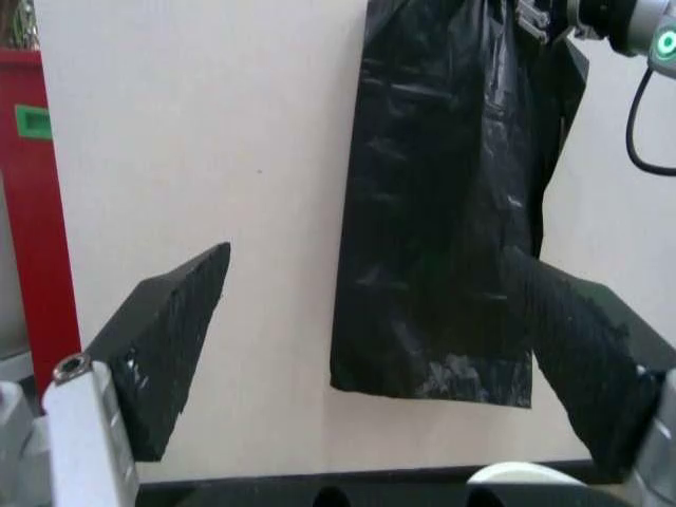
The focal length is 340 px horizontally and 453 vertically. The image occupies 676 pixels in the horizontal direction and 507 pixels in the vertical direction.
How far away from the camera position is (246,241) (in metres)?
0.532

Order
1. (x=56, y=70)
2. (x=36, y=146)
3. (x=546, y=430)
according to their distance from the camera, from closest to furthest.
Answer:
(x=56, y=70) → (x=36, y=146) → (x=546, y=430)

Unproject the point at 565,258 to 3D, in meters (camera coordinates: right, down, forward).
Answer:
(0.423, 0.003, 0.623)

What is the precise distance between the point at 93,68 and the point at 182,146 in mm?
127

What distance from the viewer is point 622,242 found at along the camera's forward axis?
24.89 inches

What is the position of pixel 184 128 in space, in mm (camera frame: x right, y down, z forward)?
(-213, -135, 478)

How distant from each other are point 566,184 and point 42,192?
91.0 centimetres

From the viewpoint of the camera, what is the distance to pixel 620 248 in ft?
2.084

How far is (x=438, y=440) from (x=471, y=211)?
1.316ft

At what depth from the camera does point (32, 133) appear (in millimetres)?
570

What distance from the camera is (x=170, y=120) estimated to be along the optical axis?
18.60 inches

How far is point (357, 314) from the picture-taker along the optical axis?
484 millimetres

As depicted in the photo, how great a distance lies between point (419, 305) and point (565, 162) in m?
0.329

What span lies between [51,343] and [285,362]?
0.457 meters

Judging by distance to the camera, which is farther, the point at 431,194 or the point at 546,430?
the point at 546,430

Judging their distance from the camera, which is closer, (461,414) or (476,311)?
(476,311)

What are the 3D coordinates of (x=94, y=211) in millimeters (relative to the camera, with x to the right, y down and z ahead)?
(-347, -48, 486)

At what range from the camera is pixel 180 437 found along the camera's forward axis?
600 millimetres

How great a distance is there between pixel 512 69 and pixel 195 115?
44.3 centimetres

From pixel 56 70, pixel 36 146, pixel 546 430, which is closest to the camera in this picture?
pixel 56 70

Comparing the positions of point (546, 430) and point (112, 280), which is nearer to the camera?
point (112, 280)

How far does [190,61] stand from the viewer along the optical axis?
45.7cm

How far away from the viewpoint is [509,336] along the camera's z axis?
0.516 metres
